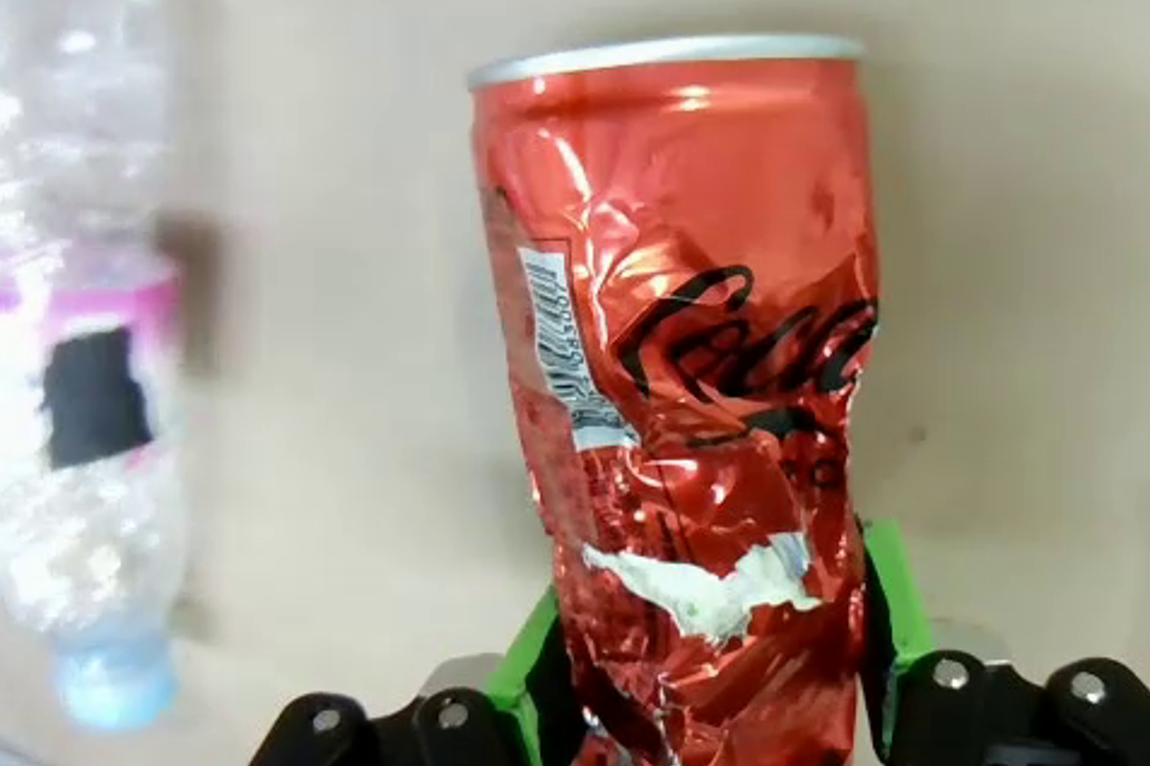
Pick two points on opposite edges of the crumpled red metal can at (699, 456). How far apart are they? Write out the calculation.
True span ~ 4.1 cm
Edges: (528, 474), (847, 442)
Apparent span = sqrt((847 - 528)**2 + (474 - 442)**2) = 321 px
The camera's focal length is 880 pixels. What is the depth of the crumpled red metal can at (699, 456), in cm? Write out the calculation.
Distance from the camera = focal length * true span / apparent span = 880 * 4.1 / 321 = 11.2 cm
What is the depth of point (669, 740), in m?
0.115
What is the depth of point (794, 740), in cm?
12.0
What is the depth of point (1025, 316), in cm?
15.7
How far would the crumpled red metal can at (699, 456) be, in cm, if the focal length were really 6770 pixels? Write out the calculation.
Distance from the camera = focal length * true span / apparent span = 6770 * 4.1 / 321 = 86.5 cm
